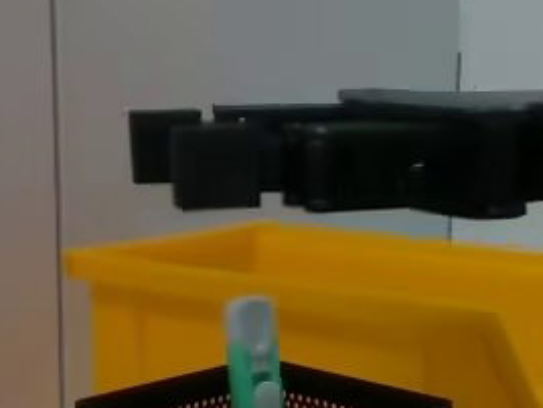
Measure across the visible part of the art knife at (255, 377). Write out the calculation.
Real span ≈ 1.4 cm
Edges: (228, 380), (281, 375)
Span in the image = sqrt((281 - 228)^2 + (380 - 375)^2) = 53 px
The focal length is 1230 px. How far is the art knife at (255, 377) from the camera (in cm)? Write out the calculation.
Distance from the camera = focal length * real span / span in the image = 1230 * 1.4 / 53 = 32.5 cm
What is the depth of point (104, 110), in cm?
57.8
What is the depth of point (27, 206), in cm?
54.5
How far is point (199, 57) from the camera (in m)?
0.635
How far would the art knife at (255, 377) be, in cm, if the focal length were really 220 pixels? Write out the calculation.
Distance from the camera = focal length * real span / span in the image = 220 * 1.4 / 53 = 5.8 cm
